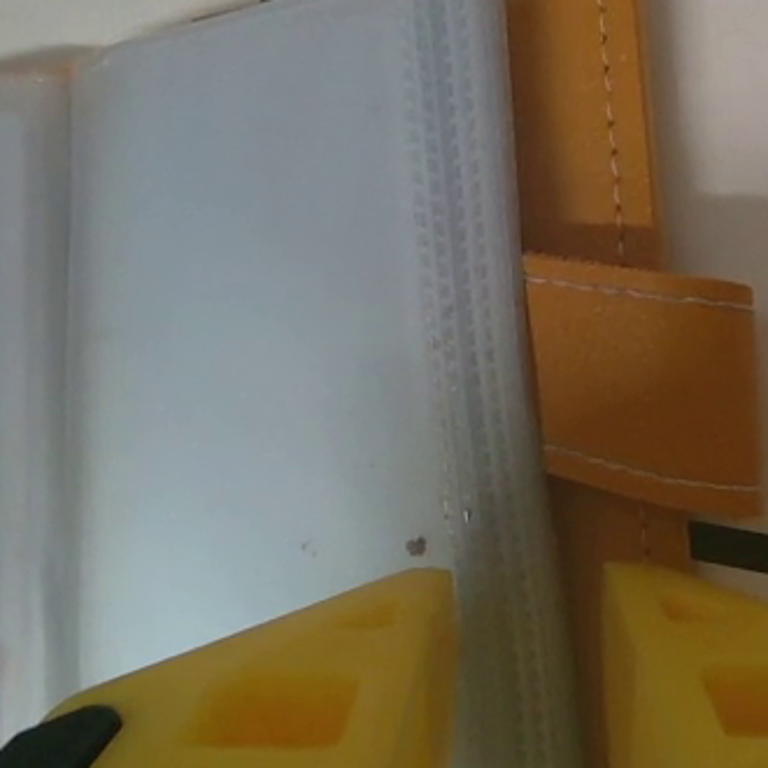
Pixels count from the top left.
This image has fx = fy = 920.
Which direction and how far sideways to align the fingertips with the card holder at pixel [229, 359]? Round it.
left by 3cm
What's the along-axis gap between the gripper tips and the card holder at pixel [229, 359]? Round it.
about 2cm
